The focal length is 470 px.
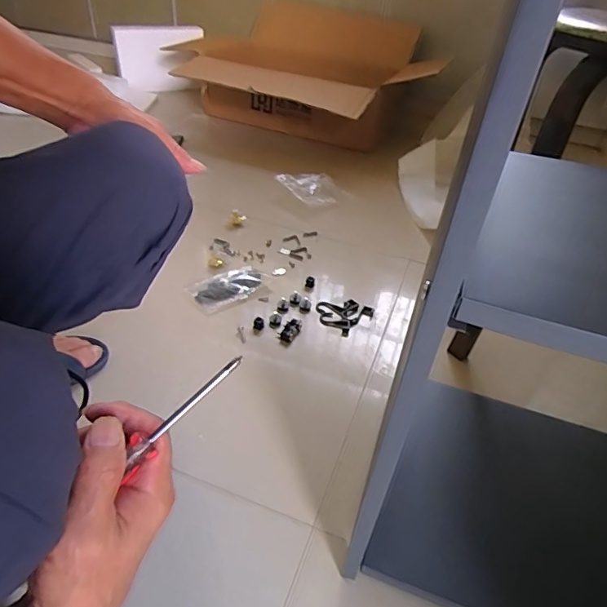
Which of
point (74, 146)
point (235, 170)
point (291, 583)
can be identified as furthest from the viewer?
point (235, 170)

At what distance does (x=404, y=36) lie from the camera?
1.55 m

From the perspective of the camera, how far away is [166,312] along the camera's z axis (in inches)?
30.22

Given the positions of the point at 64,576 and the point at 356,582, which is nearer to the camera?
the point at 64,576

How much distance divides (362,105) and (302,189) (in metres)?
0.33

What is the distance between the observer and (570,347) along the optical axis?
242 millimetres

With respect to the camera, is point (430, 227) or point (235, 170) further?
point (235, 170)

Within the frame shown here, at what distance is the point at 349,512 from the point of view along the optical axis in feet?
1.75

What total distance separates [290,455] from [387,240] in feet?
1.90

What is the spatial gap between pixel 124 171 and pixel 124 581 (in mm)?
304

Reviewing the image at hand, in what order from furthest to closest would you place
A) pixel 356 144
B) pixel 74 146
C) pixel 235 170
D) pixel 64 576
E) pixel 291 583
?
pixel 356 144 > pixel 235 170 > pixel 291 583 > pixel 74 146 > pixel 64 576

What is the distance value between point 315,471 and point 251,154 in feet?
3.25

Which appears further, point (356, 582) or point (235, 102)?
point (235, 102)

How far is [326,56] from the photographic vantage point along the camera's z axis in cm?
154.9

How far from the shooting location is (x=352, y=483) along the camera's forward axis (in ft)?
1.85

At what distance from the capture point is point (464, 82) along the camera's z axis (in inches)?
60.99

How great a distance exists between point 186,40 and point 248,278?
1.18m

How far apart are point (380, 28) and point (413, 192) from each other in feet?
2.54

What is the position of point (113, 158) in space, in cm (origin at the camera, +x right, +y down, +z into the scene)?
(-16.0, -12.2, 39.5)

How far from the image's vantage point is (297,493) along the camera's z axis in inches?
21.75

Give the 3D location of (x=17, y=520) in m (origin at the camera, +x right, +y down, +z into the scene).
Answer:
(-0.117, 0.088, 0.191)

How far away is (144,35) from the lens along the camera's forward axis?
1.57m

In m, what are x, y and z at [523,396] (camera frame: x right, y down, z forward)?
(0.356, 0.150, 0.757)
